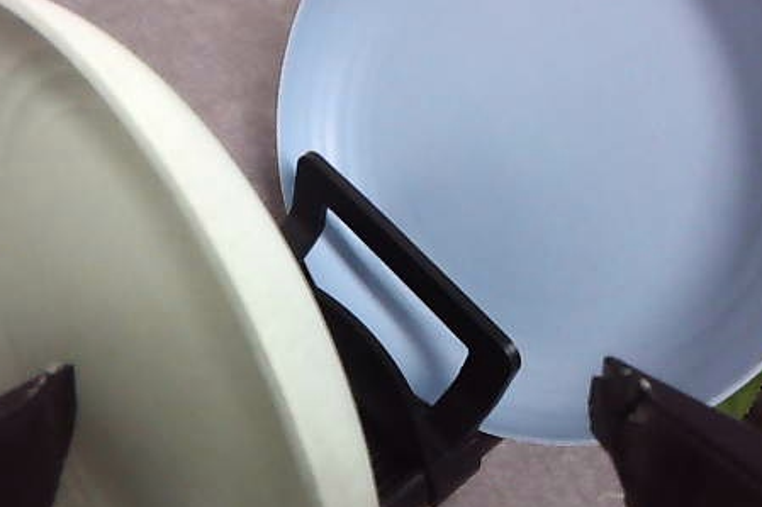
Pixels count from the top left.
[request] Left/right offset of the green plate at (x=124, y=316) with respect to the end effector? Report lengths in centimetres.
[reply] left by 5.0
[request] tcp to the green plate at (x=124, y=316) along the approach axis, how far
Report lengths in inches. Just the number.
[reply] 1.9
